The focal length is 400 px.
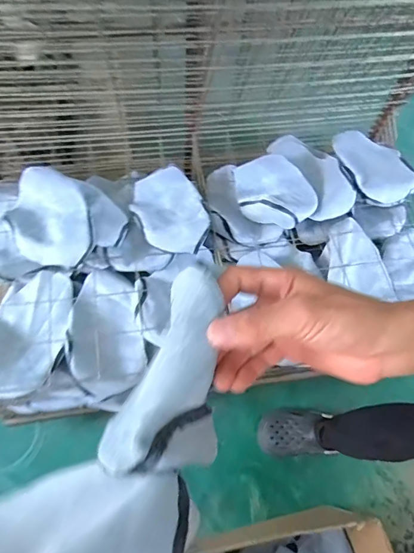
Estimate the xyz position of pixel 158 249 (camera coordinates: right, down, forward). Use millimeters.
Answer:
(-119, -67, 987)

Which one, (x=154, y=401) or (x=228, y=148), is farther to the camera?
(x=228, y=148)

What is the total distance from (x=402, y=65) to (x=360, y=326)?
95.6 centimetres

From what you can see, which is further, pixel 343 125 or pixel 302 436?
pixel 343 125

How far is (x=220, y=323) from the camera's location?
0.905 ft

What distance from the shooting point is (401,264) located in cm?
100.2

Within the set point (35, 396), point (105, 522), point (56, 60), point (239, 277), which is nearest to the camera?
point (105, 522)

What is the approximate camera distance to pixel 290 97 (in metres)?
1.076

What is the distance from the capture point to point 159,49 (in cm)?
93.8

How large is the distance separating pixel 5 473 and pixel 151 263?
71.7 cm

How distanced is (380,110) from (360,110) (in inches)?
2.37

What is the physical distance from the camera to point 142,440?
25.8 centimetres

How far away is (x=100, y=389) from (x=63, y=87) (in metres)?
0.816

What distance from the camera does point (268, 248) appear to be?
3.422ft

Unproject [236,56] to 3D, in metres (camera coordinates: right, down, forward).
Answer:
(0.064, -0.476, 0.861)

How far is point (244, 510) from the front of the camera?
3.594 feet

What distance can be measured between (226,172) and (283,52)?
352 millimetres

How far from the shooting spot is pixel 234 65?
0.879 metres

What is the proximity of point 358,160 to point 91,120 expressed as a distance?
0.777 metres

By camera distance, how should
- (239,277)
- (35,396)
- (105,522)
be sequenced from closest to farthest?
1. (105,522)
2. (239,277)
3. (35,396)

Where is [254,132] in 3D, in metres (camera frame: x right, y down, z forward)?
(0.146, -0.441, 1.222)

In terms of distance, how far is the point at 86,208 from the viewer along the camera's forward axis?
983 millimetres

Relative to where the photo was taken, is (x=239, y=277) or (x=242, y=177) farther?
(x=242, y=177)
